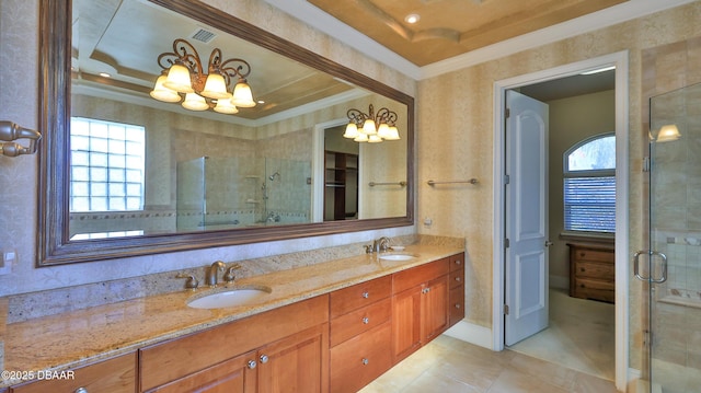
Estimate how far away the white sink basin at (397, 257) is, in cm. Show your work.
Opposite edges: (379, 257), (414, 257)
Physical span ~ 28.8 cm
Span in the image = 414 - 379 = 35 px
Focal length ~ 320 px
Distance from the camera = focal length * physical span / span in the image = 320 * 28.8 / 35 = 263.3 cm
